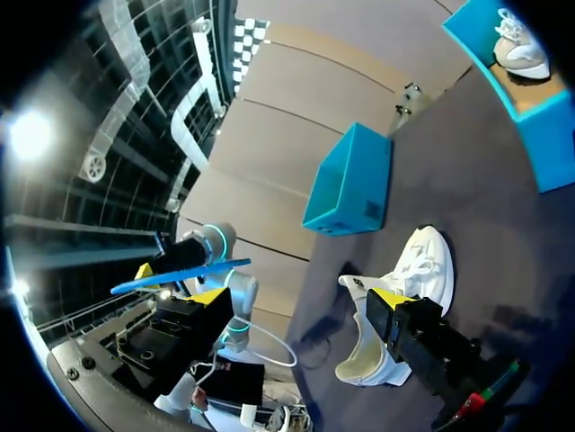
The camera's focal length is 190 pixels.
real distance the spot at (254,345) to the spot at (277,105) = 2.68 metres
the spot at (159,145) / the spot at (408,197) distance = 6.23 metres
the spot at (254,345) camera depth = 1.79 metres
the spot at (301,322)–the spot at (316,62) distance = 2.39 metres
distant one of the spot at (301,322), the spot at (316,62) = the spot at (316,62)
